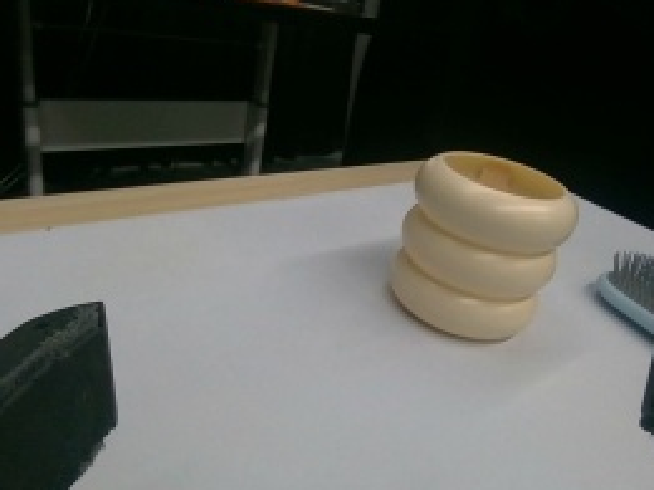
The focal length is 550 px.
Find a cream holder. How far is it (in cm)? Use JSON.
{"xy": [491, 219], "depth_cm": 31.2}
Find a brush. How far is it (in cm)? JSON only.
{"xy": [645, 285], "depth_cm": 43.8}
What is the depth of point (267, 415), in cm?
27.0
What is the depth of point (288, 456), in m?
0.25
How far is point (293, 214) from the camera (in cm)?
47.1
